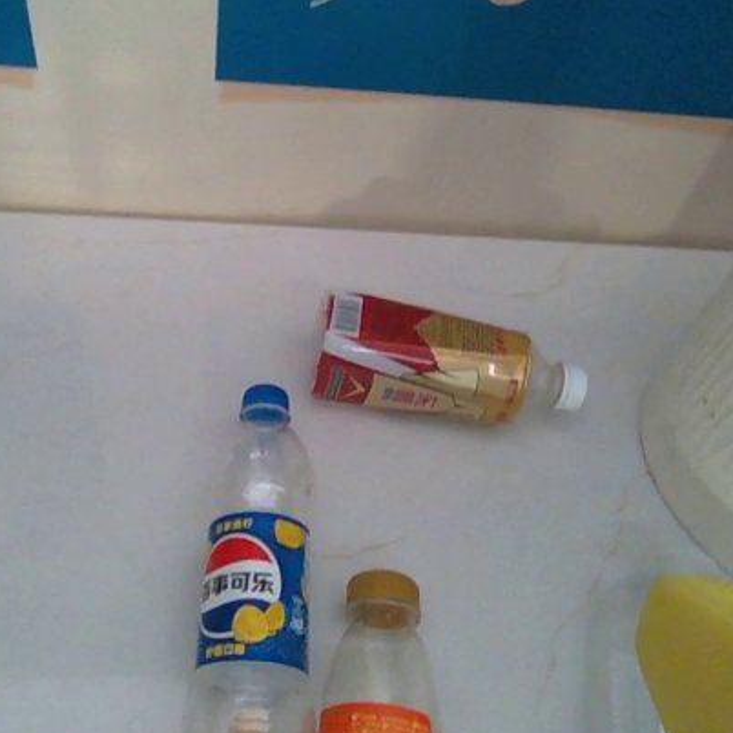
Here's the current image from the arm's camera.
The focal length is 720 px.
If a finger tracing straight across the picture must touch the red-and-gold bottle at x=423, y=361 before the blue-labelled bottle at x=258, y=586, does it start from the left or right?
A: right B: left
A
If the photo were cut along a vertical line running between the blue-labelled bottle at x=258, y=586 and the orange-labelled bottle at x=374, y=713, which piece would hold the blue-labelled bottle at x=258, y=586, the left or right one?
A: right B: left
B
